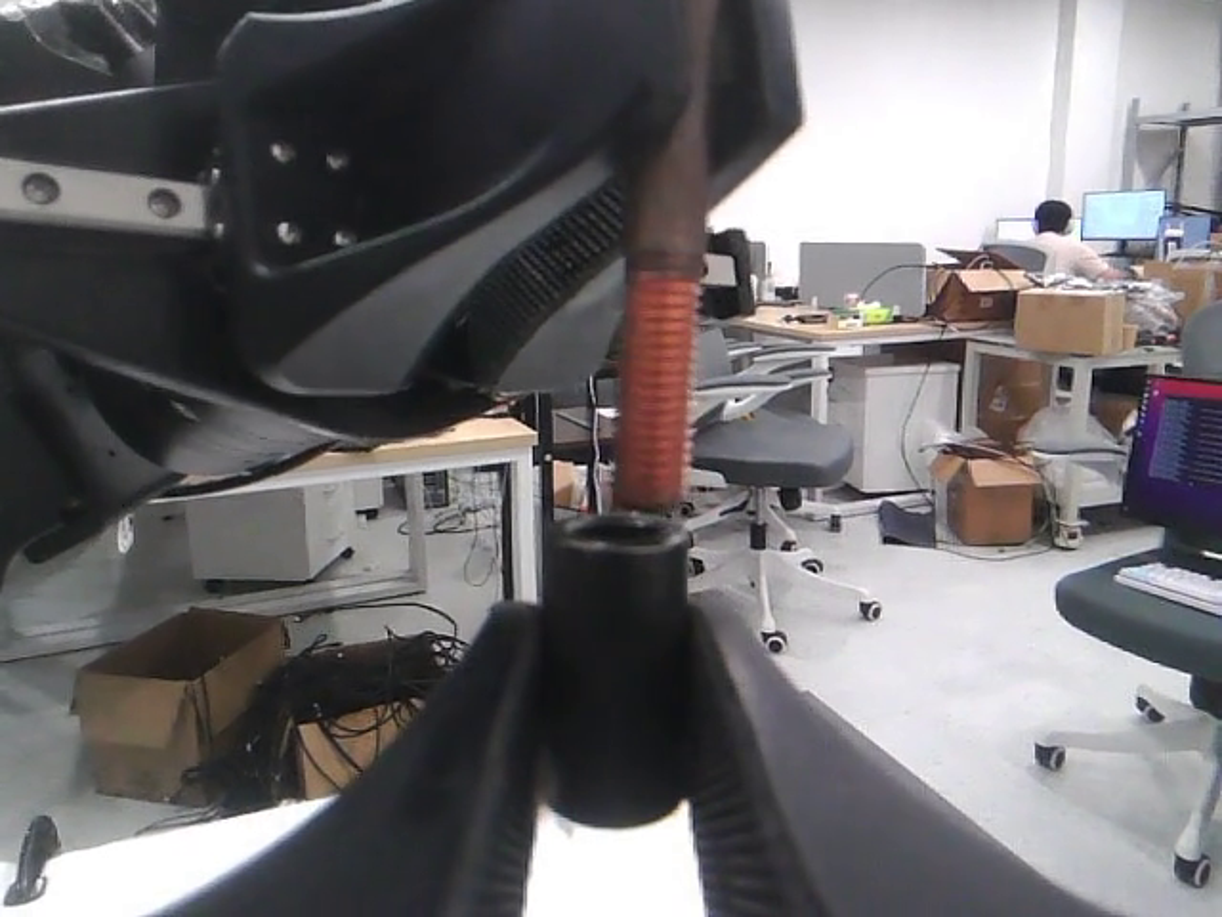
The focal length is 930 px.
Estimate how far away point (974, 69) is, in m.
4.652
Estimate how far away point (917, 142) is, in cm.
467.2
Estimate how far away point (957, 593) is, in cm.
273.2
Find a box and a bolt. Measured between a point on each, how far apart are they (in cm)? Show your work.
Box: pixel (159, 702), depth: about 177.2 cm
Bolt: pixel (41, 190), depth: about 12.7 cm
Offset in the image plane: about 96.3 cm
Depth offset = 177.2 - 12.7 = 164.5 cm
Distance = sqrt(offset in the image plane^2 + depth offset^2) = sqrt(96.3^2 + 164.5^2) = 190.6 cm
